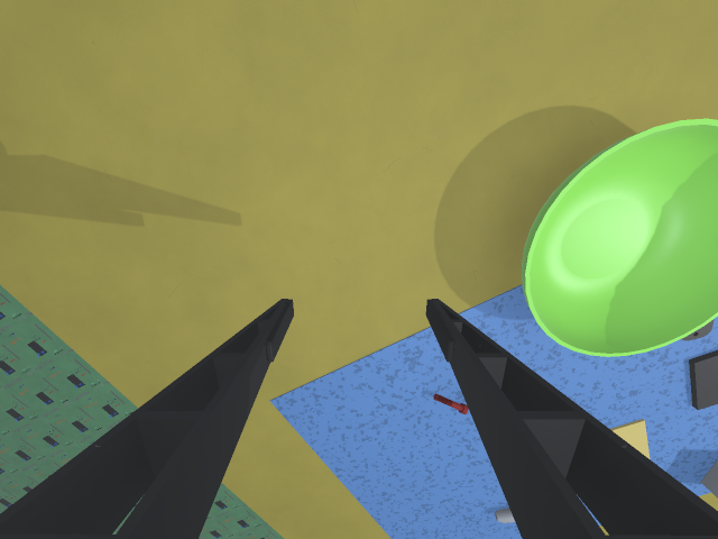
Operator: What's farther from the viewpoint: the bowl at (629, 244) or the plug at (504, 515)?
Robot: plug
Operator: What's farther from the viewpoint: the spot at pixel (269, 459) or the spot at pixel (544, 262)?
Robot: spot at pixel (269, 459)
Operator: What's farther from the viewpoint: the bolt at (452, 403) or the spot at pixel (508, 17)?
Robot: bolt at (452, 403)
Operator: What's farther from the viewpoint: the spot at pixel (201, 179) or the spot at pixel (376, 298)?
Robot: spot at pixel (376, 298)
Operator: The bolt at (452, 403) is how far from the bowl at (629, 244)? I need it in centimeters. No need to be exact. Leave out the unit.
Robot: 20
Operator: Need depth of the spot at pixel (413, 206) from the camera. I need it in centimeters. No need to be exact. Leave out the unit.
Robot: 22
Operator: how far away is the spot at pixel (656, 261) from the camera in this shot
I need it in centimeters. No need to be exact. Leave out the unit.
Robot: 23
